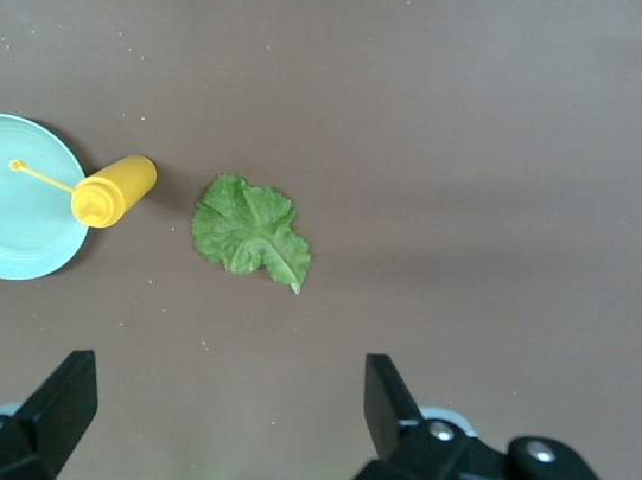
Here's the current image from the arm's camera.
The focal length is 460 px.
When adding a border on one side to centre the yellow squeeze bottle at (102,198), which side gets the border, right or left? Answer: left
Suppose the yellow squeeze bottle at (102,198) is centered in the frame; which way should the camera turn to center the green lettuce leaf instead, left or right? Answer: right
